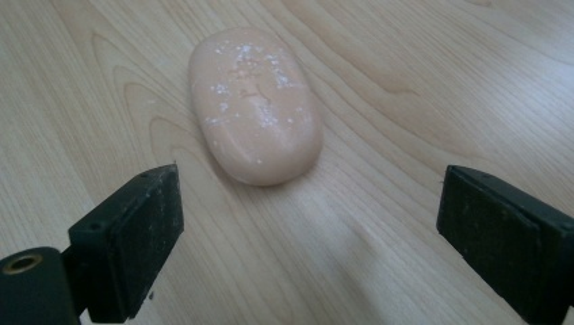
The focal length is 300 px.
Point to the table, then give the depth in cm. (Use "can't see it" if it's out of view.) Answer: (420,87), 17.3 cm
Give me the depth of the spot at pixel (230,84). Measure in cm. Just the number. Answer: 14.0
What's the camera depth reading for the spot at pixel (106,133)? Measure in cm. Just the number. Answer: 16.0
